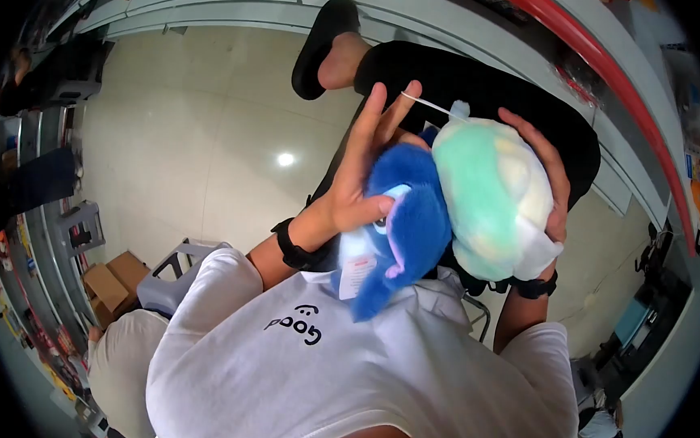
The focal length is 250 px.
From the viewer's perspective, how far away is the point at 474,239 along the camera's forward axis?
0.185m

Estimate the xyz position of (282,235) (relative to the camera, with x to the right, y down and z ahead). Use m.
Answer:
(-0.087, 0.021, 0.310)

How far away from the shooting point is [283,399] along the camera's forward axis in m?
0.155

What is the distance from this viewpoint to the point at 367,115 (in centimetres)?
18.2

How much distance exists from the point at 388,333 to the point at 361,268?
0.293ft

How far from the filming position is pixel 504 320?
33.6 cm

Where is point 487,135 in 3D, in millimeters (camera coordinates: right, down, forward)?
(111, -67, 170)

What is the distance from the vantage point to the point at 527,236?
0.155 meters

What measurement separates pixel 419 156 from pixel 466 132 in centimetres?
4.8

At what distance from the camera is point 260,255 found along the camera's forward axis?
1.117ft

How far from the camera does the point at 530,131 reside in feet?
0.549

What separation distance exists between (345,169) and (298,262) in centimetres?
15.4

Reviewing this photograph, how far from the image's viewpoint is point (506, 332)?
329 millimetres

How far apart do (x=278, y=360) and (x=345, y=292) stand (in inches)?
4.15

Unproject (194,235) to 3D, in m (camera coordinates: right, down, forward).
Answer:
(-0.855, 0.095, 1.166)

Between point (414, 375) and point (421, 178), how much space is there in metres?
0.189

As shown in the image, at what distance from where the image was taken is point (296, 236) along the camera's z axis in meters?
0.302
